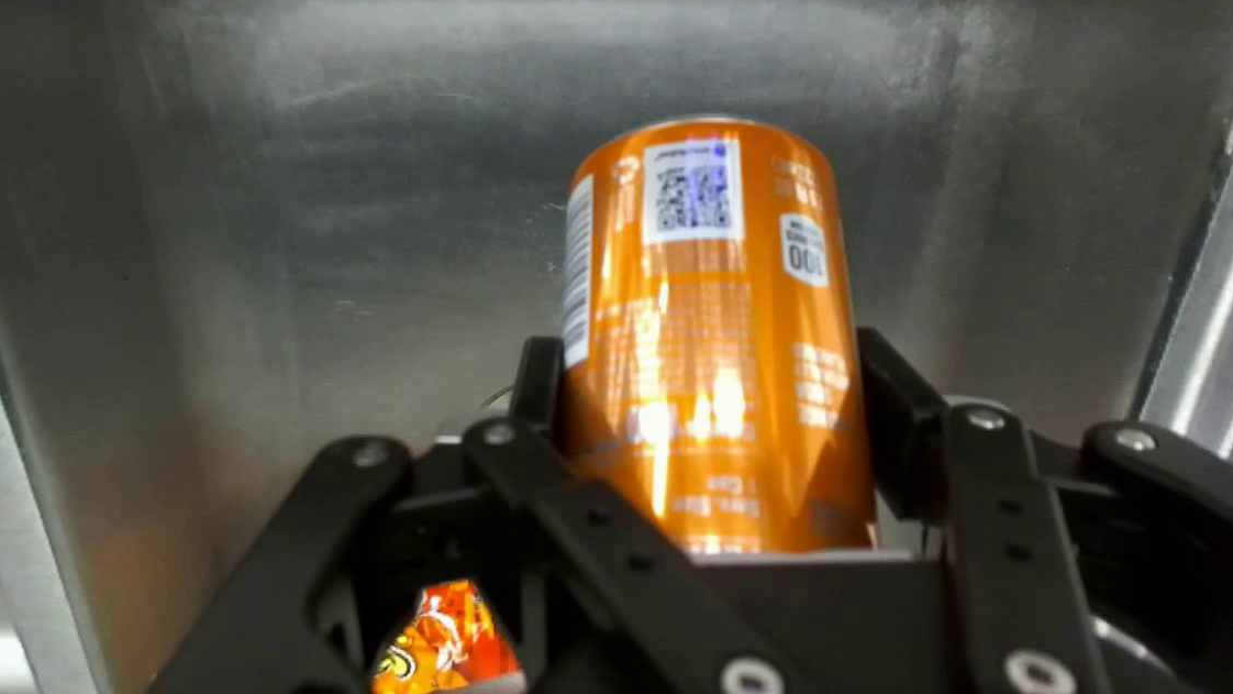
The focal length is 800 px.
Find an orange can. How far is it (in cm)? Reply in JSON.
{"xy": [712, 395], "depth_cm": 12.9}
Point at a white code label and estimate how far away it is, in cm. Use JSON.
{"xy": [804, 246], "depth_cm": 14.5}
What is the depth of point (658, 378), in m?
0.133
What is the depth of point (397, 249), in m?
0.362
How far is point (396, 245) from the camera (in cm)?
36.1
